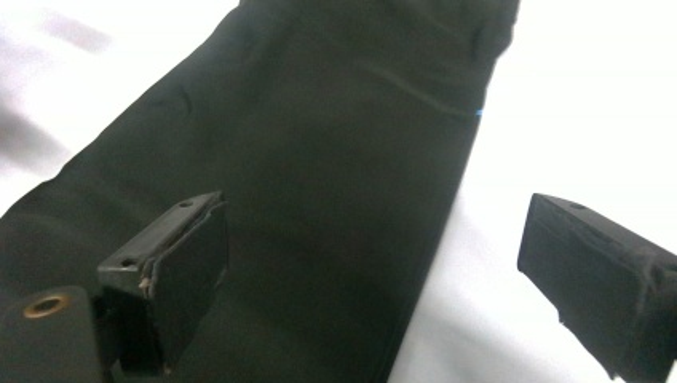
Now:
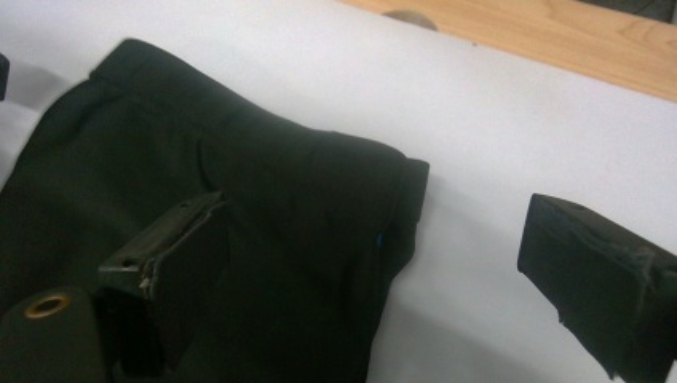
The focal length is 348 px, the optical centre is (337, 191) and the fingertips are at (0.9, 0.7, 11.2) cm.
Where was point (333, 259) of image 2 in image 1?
[467, 29]
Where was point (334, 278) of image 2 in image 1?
[463, 43]
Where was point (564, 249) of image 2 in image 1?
out of view
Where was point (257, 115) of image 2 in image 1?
out of view
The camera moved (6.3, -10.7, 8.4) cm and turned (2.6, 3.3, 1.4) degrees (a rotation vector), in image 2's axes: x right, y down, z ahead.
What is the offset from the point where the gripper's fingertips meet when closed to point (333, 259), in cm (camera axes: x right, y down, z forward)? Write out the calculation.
In image 1: (467, 29)
Lens distortion: small
With the camera's turn undone = (467, 29) rotated by (-2.6, -3.3, -1.4) degrees = (439, 48)
Disparity in y = 48 - 259 = -211 px
Pixels from centre = 48 - 191 = -143 px
Depth = (focal length * move down - pixels from centre * move ahead) / disparity = (348 * (-10.7) - (-143) * 8.4) / (-211) = (-3723.6 - (-1201.2)) / (-211) = -2522.4 / (-211) = 12.0 cm
Right of the camera = (x - centre x) * depth / focal length = (333 - 337) * 12.0 / 348 = -0.1 cm
Down from the camera = (y - centre y) * depth / focal length = (259 - 191) * 12.0 / 348 = 2.3 cm
From the fingertips = (right, down, depth) - fingertips = (-0.1, 2.3, 12.0) - (0.9, 0.7, 11.2) = (-1.0, 1.6, 0.8) cm
Is that point where the fingertips would close? no
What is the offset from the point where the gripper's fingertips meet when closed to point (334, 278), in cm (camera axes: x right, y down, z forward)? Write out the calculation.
In image 1: (463, 43)
Lens distortion: small
With the camera's turn undone = (463, 43) rotated by (-2.6, -3.3, -1.4) degrees = (435, 61)
Disparity in y = 61 - 278 = -217 px
Pixels from centre = 61 - 191 = -130 px
Depth = (focal length * move down - pixels from centre * move ahead) / disparity = (348 * (-10.7) - (-130) * 8.4) / (-217) = (-3723.6 - (-1092)) / (-217) = -2631.6 / (-217) = 12.1 cm
Right of the camera = (x - centre x) * depth / focal length = (334 - 337) * 12.1 / 348 = -0.1 cm
Down from the camera = (y - centre y) * depth / focal length = (278 - 191) * 12.1 / 348 = 3.0 cm
From the fingertips = (right, down, depth) - fingertips = (-0.1, 3.0, 12.1) - (0.9, 0.7, 11.2) = (-1.0, 2.3, 0.9) cm
Is that point where the fingertips would close? no
